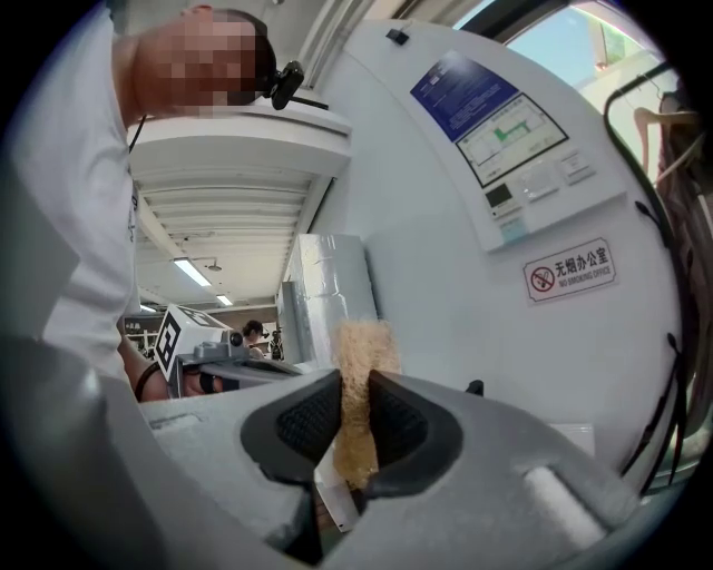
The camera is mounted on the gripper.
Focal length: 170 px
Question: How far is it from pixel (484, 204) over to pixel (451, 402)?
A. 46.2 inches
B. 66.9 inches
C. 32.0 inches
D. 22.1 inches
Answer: D

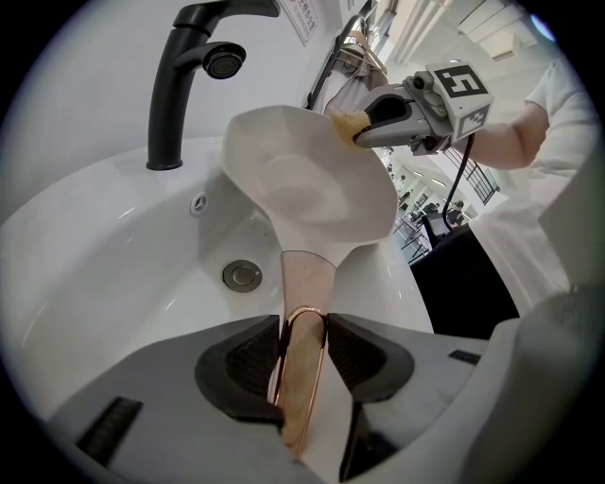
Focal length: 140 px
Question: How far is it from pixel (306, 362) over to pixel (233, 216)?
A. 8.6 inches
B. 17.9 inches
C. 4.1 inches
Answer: A

